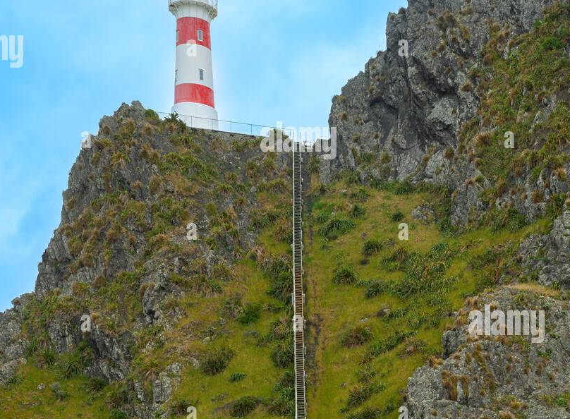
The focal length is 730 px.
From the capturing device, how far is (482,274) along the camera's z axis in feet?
152

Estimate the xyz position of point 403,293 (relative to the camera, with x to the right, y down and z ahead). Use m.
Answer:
(8.00, 5.69, 49.49)

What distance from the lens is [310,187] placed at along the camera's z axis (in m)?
69.0

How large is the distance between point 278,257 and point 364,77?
88.8 feet

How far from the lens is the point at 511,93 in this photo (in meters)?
58.7

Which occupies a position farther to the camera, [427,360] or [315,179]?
[315,179]

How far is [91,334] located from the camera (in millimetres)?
52454

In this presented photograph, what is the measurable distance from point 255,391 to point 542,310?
18211 mm

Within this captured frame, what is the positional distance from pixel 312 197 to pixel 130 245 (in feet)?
59.2

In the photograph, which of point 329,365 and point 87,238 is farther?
point 87,238

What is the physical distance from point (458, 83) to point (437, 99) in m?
2.39

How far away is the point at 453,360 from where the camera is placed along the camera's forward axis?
3649 centimetres

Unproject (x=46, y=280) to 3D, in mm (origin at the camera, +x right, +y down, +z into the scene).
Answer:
(-19838, 5861, 61242)

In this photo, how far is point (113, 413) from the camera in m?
47.2

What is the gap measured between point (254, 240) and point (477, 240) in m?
19.3

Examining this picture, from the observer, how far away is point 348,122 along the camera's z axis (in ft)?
243

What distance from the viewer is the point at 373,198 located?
6427 cm

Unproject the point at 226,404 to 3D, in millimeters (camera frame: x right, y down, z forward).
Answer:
(-3573, 11830, 44966)

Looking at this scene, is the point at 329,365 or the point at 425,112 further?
the point at 425,112

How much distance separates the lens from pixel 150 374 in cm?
4778

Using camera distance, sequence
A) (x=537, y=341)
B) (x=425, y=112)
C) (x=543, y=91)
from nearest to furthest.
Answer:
(x=537, y=341), (x=543, y=91), (x=425, y=112)

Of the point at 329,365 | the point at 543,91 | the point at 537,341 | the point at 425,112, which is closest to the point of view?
the point at 537,341

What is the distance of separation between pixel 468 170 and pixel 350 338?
18186 mm
